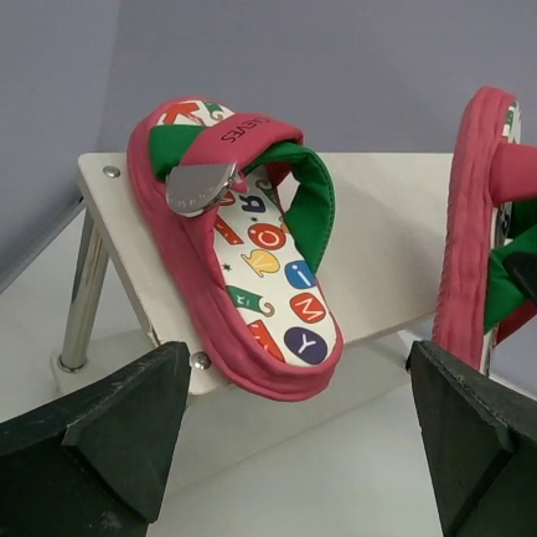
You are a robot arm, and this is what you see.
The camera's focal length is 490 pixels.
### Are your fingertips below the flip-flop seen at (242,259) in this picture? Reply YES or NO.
YES.

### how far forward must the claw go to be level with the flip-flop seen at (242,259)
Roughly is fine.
12 centimeters.

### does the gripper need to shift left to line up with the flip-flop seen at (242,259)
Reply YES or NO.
YES.

